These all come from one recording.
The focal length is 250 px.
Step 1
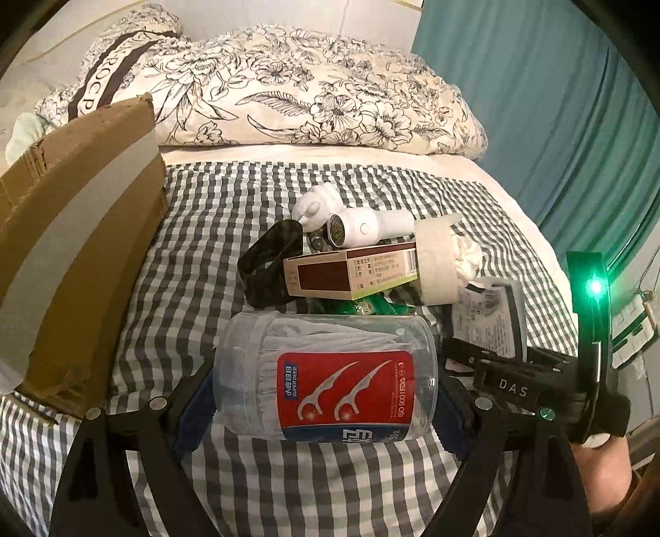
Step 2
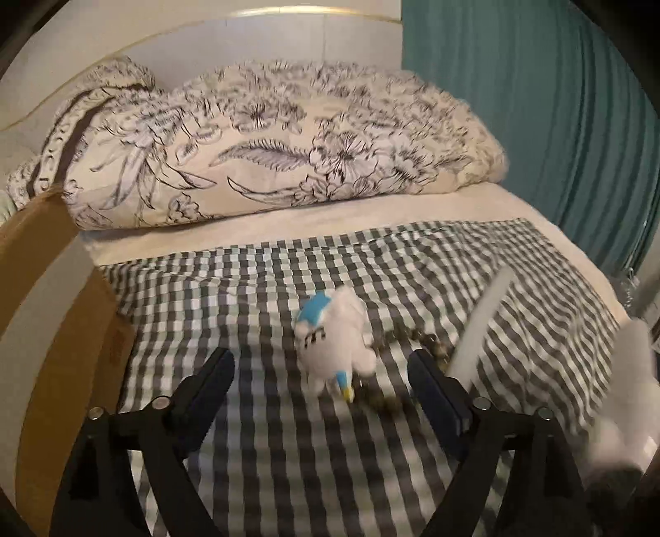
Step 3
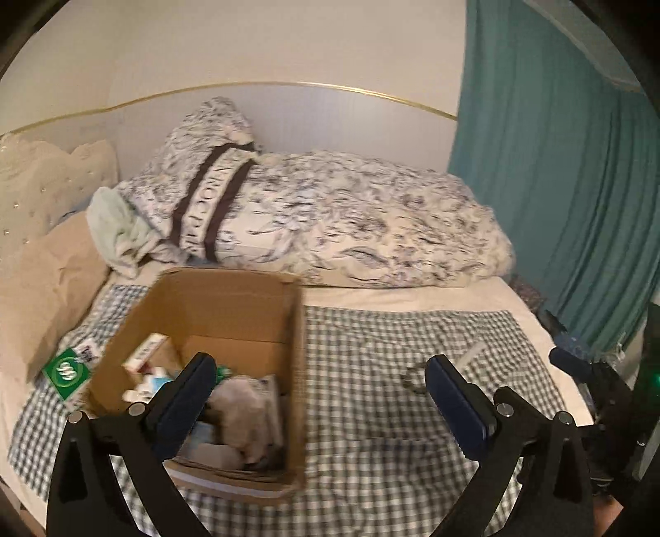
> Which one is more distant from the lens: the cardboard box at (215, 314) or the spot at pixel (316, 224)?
The spot at pixel (316, 224)
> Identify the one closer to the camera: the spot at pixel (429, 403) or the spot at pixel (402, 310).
The spot at pixel (429, 403)
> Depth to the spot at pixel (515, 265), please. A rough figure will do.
150 cm
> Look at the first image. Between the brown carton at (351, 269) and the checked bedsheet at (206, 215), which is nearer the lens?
The brown carton
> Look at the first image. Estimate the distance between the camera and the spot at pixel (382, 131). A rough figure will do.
44 cm
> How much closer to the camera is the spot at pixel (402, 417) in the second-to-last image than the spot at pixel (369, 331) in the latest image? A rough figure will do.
35 cm
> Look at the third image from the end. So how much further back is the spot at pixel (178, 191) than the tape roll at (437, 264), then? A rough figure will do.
11 cm
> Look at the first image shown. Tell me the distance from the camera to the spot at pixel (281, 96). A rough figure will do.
36 cm
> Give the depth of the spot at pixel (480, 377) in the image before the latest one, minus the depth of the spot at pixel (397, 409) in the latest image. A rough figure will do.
-19 cm
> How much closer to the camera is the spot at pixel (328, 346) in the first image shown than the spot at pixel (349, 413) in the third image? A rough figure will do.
25 cm
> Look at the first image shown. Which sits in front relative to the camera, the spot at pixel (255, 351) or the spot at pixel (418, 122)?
The spot at pixel (255, 351)
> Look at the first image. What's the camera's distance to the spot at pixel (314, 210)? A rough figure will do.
25 cm
